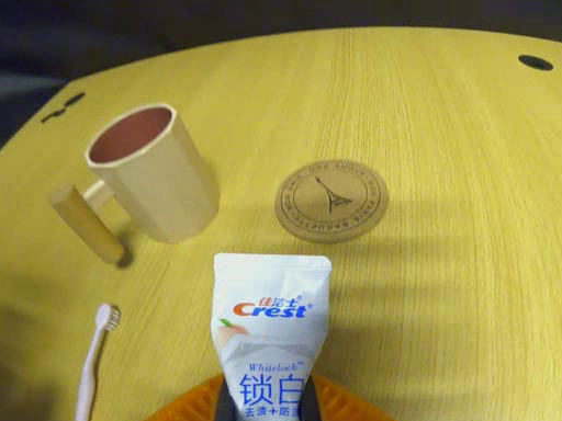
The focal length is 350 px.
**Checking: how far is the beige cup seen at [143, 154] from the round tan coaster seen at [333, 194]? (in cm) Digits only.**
14.1

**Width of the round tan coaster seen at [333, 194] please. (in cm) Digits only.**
8.4

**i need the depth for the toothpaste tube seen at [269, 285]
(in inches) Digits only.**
5.7

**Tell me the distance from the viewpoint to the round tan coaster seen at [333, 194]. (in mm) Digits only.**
261

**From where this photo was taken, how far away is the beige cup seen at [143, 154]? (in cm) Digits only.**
20.5

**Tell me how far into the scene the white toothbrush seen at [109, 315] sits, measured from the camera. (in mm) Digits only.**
231

